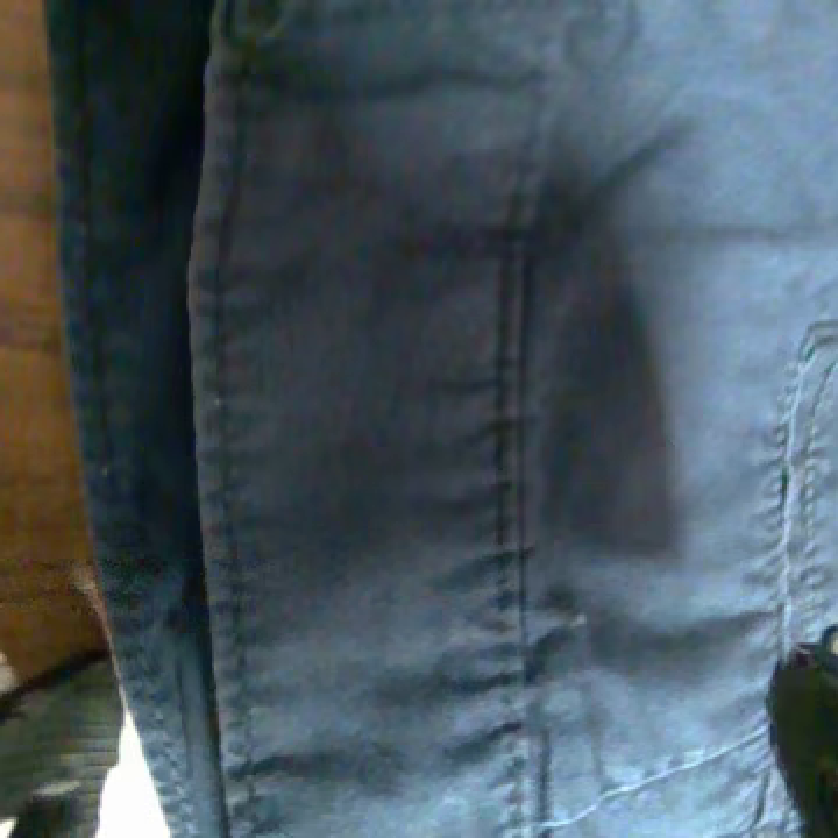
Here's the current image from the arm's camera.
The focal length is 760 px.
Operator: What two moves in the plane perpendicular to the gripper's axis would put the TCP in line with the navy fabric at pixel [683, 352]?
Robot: 3.9 centimetres to the right / 2.7 centimetres up
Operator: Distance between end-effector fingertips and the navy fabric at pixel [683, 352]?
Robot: 6.7 centimetres
